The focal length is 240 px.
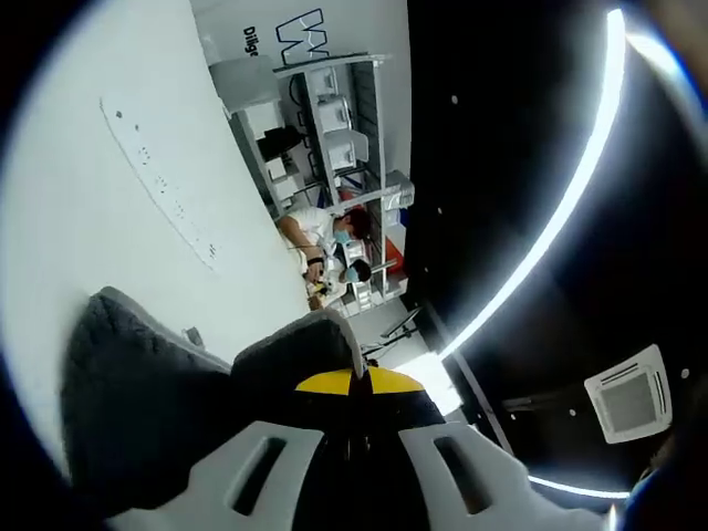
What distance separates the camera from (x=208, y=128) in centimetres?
39.4

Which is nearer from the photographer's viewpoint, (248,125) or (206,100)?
(206,100)

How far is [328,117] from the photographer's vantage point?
1.875 metres

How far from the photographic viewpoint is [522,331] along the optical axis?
2776 mm

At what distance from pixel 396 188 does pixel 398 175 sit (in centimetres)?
54.6

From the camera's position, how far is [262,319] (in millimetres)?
414

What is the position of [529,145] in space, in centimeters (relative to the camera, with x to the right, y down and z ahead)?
(169.0, -117.3, 161.1)

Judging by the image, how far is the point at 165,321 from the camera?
14.4cm

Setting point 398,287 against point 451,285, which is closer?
point 451,285

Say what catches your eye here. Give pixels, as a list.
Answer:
- dark grey towel (144, 398)
- white table (101, 243)

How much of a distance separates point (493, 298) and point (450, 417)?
162.77 inches

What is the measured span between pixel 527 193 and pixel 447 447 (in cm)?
272.8

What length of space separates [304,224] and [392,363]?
5224 mm

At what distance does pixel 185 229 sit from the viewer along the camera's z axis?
232 millimetres

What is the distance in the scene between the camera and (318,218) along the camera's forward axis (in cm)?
160.6

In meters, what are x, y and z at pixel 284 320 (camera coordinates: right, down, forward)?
(-0.190, 0.145, 0.580)

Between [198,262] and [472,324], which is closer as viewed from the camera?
[198,262]

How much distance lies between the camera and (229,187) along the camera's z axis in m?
0.482
